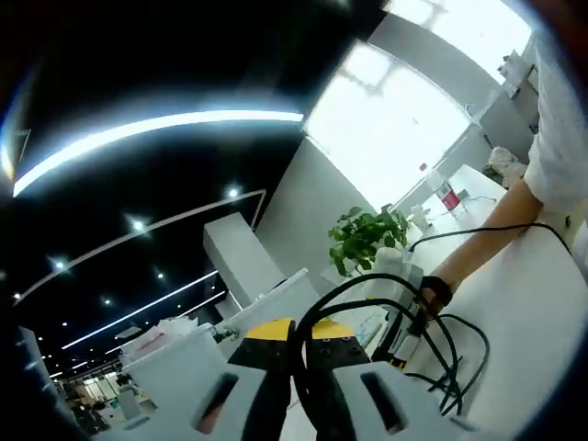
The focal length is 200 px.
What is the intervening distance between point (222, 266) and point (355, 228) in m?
2.69

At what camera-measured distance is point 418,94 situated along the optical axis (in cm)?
157.6

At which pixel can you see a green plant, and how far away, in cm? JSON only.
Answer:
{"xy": [368, 238], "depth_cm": 83.5}

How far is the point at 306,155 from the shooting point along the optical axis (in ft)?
10.06

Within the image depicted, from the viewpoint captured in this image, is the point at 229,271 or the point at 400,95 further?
the point at 229,271

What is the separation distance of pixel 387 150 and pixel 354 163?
53.7 centimetres

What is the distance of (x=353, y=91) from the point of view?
2118mm

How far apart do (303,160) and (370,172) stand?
1.20 m

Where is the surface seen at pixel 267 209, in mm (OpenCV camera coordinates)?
(-743, -318, 4283)

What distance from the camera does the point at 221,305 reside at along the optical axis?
15.938 feet

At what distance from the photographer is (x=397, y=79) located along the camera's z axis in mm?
1658

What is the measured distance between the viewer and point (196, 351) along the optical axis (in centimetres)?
48.6

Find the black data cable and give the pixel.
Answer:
[370,277]

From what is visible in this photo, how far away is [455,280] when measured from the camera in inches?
8.07

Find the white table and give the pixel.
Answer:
(534, 303)

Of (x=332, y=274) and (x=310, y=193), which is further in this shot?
(x=310, y=193)

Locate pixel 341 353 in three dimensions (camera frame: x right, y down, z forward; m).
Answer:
(0.016, 0.053, 0.065)

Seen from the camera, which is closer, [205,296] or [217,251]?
[217,251]

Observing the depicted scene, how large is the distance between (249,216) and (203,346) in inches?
154.82

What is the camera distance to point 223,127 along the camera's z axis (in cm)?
217.8
